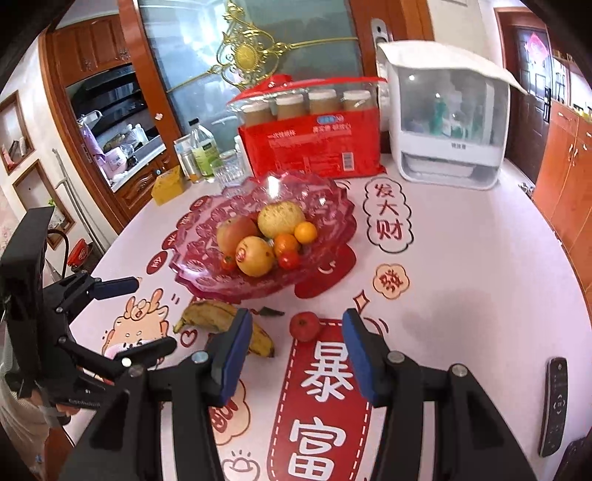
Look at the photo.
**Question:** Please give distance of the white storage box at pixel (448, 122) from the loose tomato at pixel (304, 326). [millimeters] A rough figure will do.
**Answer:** Around 432 mm.

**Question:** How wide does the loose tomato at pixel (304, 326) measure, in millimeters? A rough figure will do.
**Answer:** My estimate is 37 mm.

